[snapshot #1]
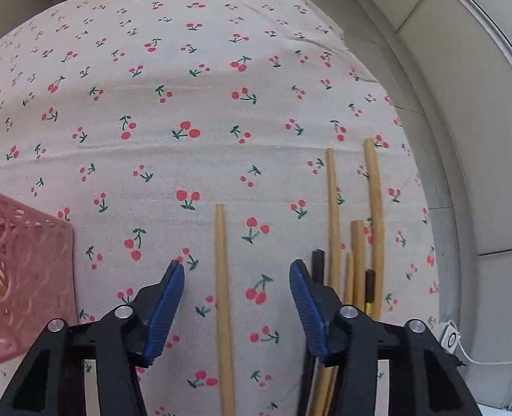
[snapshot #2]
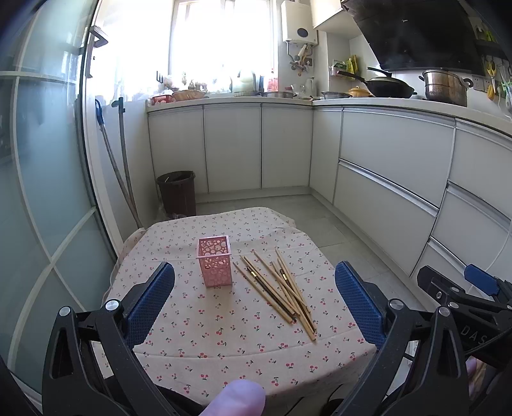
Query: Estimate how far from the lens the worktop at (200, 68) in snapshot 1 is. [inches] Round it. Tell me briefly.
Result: Somewhere near 6 inches.
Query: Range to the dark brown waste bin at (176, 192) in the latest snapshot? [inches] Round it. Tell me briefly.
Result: It's about 44 inches away.
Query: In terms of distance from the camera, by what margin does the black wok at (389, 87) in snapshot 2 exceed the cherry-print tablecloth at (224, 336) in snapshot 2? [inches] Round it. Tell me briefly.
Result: It's 18 inches farther away.
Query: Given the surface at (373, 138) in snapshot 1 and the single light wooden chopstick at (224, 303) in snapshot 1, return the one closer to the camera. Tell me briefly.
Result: The single light wooden chopstick at (224, 303) in snapshot 1, by the look of it.
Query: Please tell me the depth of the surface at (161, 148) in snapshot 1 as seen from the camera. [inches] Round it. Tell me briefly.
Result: Around 6 inches.
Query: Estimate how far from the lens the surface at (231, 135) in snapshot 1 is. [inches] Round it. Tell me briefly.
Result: Around 6 inches.
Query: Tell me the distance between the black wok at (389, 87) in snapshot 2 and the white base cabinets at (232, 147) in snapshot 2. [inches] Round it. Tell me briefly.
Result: 45 inches or so.
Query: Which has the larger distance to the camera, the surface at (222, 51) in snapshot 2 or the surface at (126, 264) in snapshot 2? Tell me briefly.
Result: The surface at (222, 51) in snapshot 2 lies farther out.
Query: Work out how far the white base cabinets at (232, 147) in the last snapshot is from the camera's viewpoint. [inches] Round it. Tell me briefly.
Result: 53 inches from the camera.
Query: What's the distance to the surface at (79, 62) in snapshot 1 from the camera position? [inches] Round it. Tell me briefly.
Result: 5 inches, roughly.
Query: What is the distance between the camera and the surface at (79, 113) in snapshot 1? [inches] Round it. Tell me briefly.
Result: 5 inches or so.
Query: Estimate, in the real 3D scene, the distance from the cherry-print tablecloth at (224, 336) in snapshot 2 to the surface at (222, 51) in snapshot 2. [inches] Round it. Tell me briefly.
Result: I'd say 87 inches.
